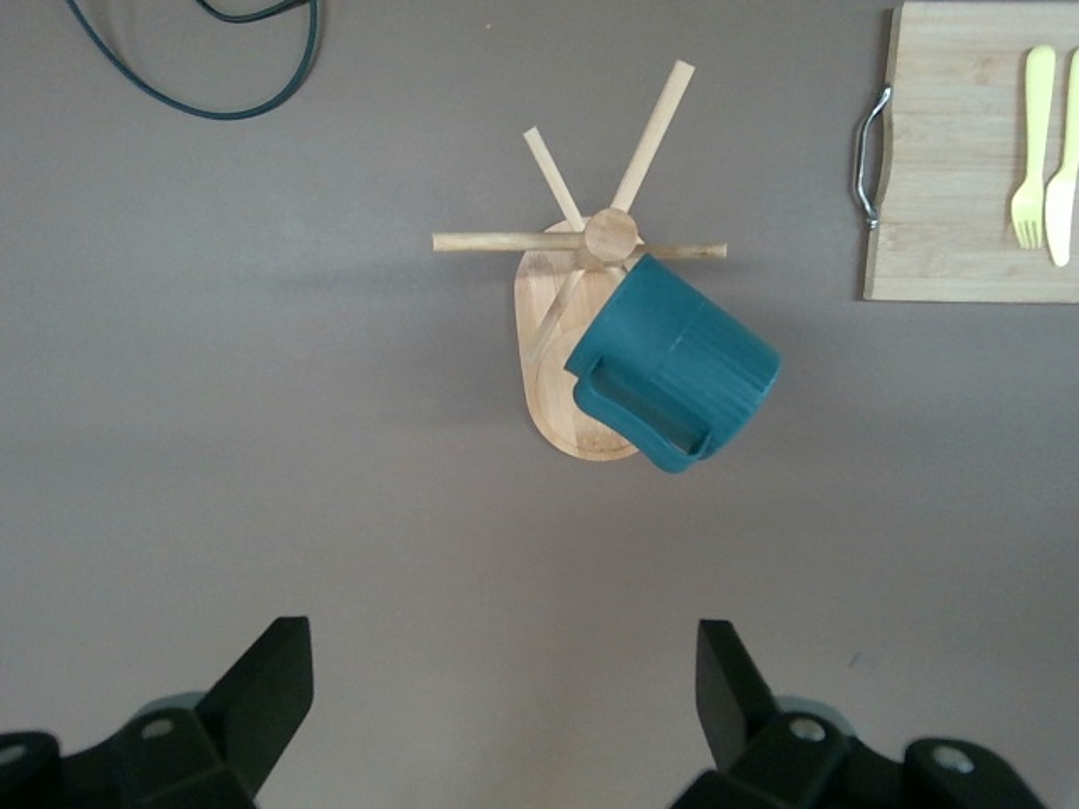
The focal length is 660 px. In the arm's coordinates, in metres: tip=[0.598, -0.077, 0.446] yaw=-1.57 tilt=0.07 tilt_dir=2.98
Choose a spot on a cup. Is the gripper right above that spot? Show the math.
Cup: pixel (675, 361)
Where the gripper would land: (539, 406)
Gap right in the picture ≈ 0.076 m
Gap up in the picture ≈ 0.060 m
Picture right, in the arm's axes = (cos(yaw), sin(yaw)) = (cos(-1.57), sin(-1.57)) = (0.001, -1.000)
Picture up, in the arm's axes = (-sin(yaw), cos(yaw)) = (1.000, 0.001)
Move = gap right × picture right + gap up × picture up = 0.076 × (0.001, -1.000) + 0.060 × (1.000, 0.001) = (0.060, -0.076) m
Goal = tip + move = (0.598, -0.077) + (0.060, -0.076) = (0.658, -0.153) m
Length of the move = √(0.060² + (-0.076)²) = 0.097 m
Lined up (within 0.02 m)? 0.097 ≥ 0.02, so no
